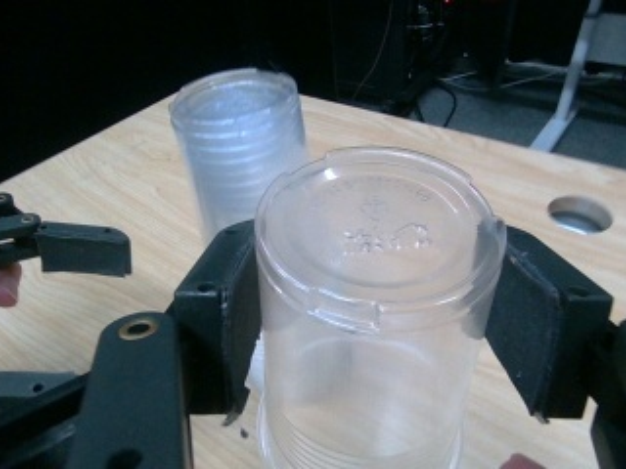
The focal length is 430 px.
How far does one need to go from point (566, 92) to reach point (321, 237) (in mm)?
1759

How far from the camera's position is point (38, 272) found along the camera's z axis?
375 mm

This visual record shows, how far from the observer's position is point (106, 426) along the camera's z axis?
50mm

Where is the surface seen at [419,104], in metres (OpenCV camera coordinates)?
(0.466, -0.566, 1.833)

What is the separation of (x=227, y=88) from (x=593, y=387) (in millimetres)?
152

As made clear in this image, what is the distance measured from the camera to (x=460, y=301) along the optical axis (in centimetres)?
7.5

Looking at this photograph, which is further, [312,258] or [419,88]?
[419,88]

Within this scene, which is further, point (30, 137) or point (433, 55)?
point (433, 55)

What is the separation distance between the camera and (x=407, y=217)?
0.293 feet

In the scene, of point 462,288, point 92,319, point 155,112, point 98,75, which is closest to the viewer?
point 462,288

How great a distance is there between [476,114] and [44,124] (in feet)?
4.886

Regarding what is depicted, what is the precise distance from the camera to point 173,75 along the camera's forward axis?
1137 millimetres

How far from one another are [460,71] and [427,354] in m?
2.168

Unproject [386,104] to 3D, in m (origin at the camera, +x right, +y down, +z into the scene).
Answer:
(0.301, -0.529, 1.718)

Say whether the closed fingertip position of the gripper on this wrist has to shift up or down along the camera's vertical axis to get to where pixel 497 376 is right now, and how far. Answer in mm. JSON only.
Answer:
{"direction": "down", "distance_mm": 82}

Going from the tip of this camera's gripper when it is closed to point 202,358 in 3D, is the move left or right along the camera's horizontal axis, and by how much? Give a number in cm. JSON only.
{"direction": "left", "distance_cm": 3.2}

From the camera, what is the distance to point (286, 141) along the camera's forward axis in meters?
0.163

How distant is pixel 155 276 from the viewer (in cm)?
35.7

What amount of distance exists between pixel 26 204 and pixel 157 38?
0.755 metres

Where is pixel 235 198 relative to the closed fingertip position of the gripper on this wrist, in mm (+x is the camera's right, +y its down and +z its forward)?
(-42, -20, 53)

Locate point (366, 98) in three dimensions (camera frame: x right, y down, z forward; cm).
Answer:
(21.9, -54.8, 170.7)

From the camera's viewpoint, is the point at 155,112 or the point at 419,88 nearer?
the point at 155,112

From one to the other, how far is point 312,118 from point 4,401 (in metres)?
0.463

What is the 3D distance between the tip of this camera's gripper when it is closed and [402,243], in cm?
2.8

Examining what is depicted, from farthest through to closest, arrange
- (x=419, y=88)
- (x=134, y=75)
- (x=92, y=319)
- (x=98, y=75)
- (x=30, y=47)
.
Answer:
(x=419, y=88) > (x=134, y=75) > (x=98, y=75) > (x=30, y=47) > (x=92, y=319)

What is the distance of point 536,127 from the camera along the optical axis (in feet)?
5.192

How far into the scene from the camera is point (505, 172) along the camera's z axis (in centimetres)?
41.2
